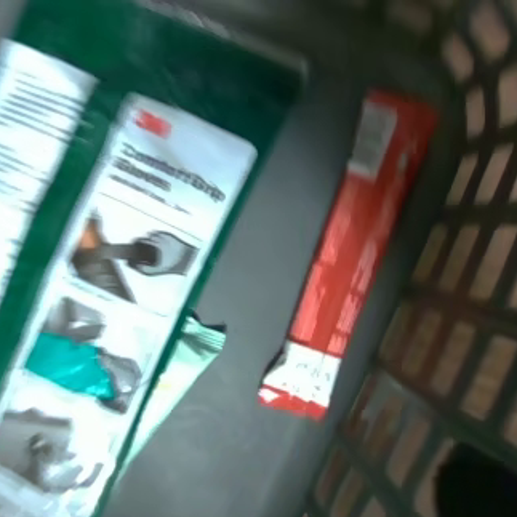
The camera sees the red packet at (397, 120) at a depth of 0.24 m.
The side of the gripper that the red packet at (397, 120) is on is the right.
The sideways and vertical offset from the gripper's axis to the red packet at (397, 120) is 0.09 m right and 0.04 m up.
